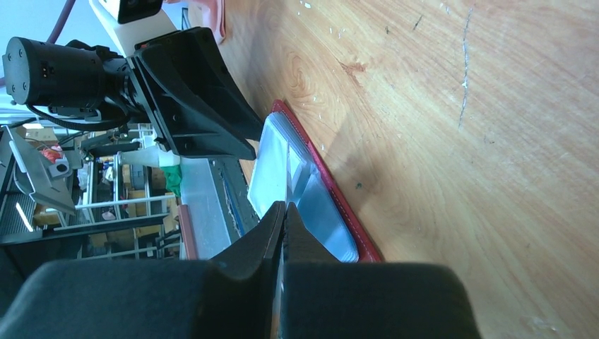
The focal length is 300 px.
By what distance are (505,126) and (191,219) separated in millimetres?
816

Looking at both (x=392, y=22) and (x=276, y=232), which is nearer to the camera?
(x=276, y=232)

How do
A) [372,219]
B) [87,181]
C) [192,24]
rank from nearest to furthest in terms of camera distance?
[372,219], [192,24], [87,181]

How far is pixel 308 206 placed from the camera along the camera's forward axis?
21.8 centimetres

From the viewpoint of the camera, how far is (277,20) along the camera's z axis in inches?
10.20

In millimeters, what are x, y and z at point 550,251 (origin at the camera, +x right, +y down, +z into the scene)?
(79, 26, 94)

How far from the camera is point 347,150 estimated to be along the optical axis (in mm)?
183

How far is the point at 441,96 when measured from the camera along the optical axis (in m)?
0.12

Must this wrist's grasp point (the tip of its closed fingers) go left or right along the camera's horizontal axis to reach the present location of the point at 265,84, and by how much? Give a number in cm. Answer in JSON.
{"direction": "left", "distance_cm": 2.4}

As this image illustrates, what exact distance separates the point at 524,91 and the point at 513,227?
1.79 inches

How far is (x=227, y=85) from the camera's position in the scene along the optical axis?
27.9 cm

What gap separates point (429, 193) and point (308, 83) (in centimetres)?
12.3

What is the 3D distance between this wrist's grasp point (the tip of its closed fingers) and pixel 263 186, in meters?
0.12

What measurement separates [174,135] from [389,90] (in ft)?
0.66

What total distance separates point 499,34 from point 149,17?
27.0 centimetres

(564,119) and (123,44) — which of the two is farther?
(123,44)

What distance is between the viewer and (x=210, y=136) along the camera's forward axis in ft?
0.89

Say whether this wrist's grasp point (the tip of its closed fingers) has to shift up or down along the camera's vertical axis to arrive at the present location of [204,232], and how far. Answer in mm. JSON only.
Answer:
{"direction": "down", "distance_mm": 117}

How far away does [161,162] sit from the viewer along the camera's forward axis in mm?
918

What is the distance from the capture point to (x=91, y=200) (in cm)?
414.1

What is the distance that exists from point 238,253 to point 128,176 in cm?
512.9

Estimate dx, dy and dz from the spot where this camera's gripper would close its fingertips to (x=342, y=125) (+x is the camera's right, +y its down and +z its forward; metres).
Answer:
(0.034, -0.046, 0.037)

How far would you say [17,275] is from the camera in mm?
4044

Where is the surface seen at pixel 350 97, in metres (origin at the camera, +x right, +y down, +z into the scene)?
(0.031, -0.041, 0.177)

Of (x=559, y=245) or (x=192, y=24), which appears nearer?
(x=559, y=245)

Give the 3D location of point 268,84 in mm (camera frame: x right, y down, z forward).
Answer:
(-27, -79, 286)

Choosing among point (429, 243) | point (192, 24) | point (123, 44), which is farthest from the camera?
point (192, 24)
